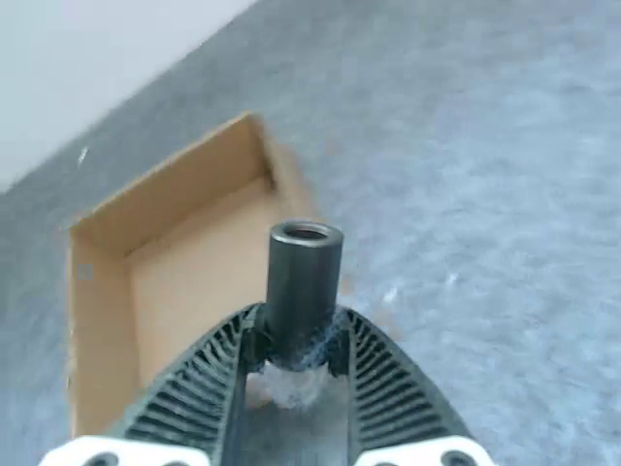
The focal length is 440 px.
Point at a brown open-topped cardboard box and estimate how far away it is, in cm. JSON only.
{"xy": [169, 257], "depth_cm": 30.7}
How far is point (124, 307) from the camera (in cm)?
29.3
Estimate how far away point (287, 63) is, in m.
0.332
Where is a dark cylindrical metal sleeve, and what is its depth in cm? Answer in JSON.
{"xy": [305, 248], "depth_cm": 10.3}
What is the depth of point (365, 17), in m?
0.315
